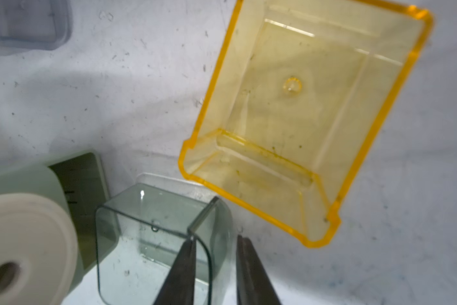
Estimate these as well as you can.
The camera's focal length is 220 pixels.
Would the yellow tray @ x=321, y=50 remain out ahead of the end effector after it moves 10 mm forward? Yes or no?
yes
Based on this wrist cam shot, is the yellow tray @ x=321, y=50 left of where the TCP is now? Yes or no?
no
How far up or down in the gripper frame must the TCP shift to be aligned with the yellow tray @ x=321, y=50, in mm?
up 75 mm
